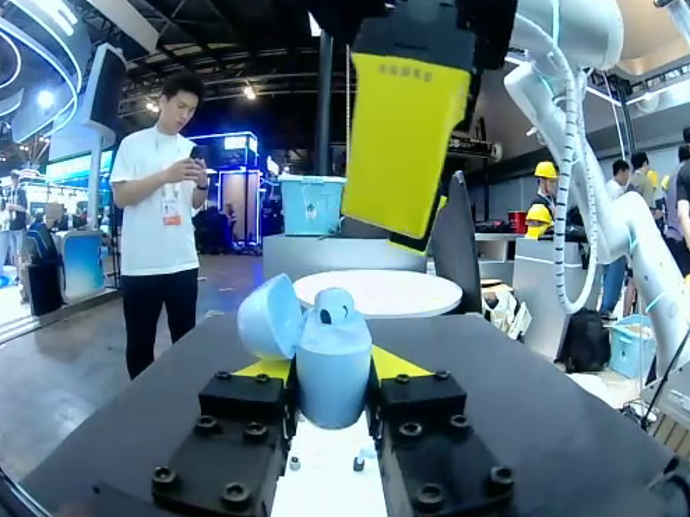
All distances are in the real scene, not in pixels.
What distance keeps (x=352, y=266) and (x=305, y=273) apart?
235 millimetres

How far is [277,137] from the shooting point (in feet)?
17.519

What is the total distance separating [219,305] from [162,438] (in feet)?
8.665

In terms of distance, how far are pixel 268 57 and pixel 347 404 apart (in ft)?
19.987

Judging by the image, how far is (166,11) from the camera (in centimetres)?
272.1

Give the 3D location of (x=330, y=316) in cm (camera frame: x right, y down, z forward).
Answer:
(-0.5, 2.2, 11.0)

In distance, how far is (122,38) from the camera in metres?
1.987

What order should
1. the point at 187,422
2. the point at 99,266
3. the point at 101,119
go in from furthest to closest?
the point at 99,266
the point at 101,119
the point at 187,422

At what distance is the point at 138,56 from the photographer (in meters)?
2.502

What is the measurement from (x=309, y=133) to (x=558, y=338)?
17.371 feet

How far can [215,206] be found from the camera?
5299 mm

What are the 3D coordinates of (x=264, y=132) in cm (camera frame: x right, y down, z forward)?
(-158.6, -249.6, 530.1)

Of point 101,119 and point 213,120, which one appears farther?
point 213,120

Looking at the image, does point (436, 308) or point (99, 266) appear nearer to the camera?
point (436, 308)

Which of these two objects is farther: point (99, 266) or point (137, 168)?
point (99, 266)

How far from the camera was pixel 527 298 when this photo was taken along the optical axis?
196.2 cm

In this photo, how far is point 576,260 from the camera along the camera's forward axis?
1549mm

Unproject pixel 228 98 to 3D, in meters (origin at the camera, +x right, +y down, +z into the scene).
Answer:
(-2.370, -3.242, 5.023)

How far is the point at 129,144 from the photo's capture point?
85.7 centimetres

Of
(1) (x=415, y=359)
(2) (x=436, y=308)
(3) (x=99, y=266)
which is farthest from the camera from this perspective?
(3) (x=99, y=266)

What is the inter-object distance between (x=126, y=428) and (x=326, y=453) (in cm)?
22.9

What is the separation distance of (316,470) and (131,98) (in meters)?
7.380

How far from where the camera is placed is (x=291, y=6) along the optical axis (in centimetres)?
301.8
